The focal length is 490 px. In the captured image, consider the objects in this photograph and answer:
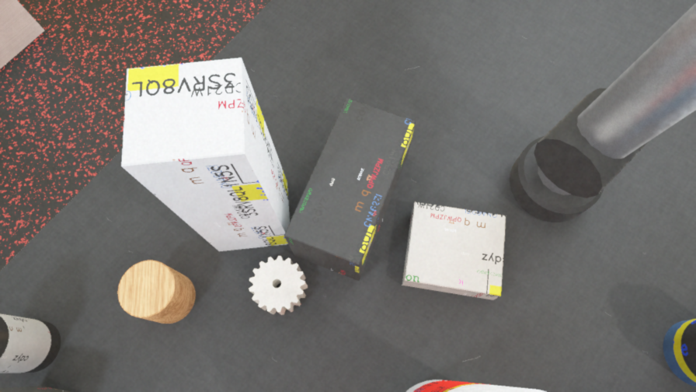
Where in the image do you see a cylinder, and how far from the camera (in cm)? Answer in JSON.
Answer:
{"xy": [156, 292], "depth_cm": 39.6}

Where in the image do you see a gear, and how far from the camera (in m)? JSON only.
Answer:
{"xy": [272, 280], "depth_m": 0.431}

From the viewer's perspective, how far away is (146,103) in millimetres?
283

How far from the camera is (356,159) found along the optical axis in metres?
0.412

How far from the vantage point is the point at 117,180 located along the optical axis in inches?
19.28

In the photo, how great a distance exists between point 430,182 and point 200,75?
26.4 centimetres

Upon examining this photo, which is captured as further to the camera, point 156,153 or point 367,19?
point 367,19

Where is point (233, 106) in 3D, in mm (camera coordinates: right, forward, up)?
(-66, 281, 52)

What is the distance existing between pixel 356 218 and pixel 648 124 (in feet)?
0.694

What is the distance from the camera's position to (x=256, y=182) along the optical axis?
313mm

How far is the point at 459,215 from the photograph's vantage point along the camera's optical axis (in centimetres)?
44.4

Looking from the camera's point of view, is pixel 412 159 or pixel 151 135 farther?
pixel 412 159

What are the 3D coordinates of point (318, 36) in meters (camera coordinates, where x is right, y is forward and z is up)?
(-0.032, 0.544, 0.177)

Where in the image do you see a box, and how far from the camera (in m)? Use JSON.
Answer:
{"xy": [207, 152], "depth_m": 0.272}

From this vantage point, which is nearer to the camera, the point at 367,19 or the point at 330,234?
the point at 330,234

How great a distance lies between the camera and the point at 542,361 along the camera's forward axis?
16.76 inches

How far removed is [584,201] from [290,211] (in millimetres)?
270

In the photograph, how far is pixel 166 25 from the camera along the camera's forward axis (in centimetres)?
151.0

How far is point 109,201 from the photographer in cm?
48.2

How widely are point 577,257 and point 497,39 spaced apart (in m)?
0.248
